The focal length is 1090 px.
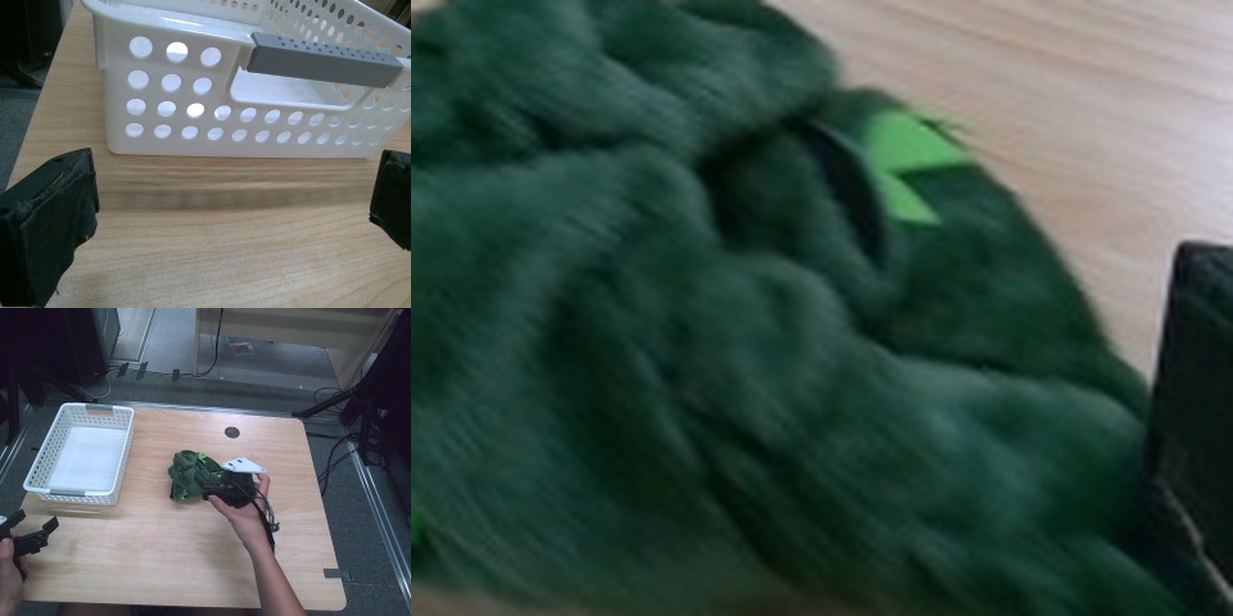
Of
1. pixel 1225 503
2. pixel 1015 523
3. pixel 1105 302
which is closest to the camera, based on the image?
pixel 1225 503

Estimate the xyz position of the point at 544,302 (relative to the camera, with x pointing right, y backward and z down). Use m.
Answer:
(-0.041, -0.158, -0.001)

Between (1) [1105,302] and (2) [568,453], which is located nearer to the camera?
(2) [568,453]

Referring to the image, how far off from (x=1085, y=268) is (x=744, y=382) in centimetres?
12.9

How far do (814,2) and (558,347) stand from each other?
186 mm

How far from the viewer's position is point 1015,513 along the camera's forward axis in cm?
15.7

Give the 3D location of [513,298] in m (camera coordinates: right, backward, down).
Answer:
(-0.046, -0.158, -0.001)

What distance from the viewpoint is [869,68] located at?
0.30 m

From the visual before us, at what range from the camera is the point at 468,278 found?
160 millimetres

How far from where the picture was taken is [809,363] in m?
0.16

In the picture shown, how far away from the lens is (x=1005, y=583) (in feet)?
0.50

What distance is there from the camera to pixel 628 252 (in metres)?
0.16

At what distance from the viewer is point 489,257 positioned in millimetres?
159

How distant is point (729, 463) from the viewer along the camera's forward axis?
0.16 m

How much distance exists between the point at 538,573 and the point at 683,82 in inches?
3.18

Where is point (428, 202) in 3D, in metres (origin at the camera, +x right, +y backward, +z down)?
(-0.062, -0.164, -0.016)

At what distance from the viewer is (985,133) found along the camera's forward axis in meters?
0.29

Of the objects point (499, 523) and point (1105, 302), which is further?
point (1105, 302)

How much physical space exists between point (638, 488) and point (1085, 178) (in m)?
0.16

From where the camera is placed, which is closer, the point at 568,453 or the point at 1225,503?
the point at 1225,503

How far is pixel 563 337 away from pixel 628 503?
2.7 centimetres

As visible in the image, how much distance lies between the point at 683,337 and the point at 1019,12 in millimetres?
196

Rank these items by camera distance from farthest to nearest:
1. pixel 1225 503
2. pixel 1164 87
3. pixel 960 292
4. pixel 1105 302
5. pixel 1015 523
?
pixel 1164 87 → pixel 1105 302 → pixel 960 292 → pixel 1015 523 → pixel 1225 503
